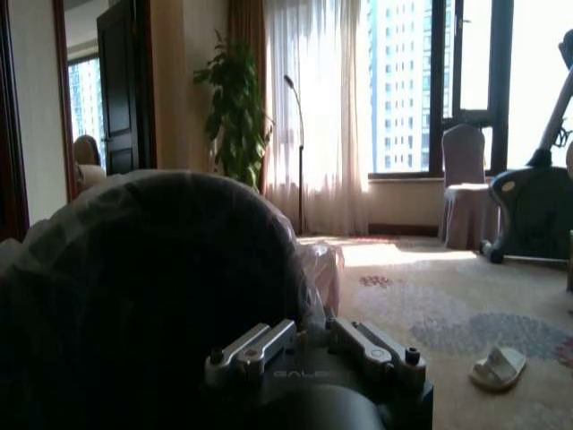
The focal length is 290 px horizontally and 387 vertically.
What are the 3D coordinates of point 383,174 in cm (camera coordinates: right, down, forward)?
(112.3, -41.1, 342.1)

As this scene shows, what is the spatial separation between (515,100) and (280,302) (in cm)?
362.8

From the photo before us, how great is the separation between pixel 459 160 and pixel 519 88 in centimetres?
77.5

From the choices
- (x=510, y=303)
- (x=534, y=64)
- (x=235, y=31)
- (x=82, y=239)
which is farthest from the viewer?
(x=235, y=31)

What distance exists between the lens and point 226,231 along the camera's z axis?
0.22 m

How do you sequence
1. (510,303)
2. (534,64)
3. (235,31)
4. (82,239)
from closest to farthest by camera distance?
(82,239) < (510,303) < (534,64) < (235,31)

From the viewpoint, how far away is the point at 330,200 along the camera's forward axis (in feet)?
11.33

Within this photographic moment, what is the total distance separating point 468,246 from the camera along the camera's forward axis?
2.54 m

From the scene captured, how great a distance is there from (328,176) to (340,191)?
0.20m

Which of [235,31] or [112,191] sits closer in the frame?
[112,191]

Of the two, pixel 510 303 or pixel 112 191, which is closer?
pixel 112 191

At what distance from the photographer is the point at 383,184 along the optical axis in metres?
3.32

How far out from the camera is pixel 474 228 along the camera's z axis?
251.8 cm

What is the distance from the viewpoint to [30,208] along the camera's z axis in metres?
2.03

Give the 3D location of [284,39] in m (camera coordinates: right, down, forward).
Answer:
(-0.045, -1.679, 3.602)

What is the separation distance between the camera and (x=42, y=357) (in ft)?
0.56

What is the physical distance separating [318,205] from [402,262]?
56.81 inches

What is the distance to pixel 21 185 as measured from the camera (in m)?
1.63

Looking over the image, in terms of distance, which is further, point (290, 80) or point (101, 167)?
point (101, 167)

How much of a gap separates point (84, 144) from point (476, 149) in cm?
502.6

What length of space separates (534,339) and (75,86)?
6.39 m

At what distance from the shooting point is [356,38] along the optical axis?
3.25 m

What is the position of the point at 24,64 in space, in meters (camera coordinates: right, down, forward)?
(-1.828, -0.812, 2.027)
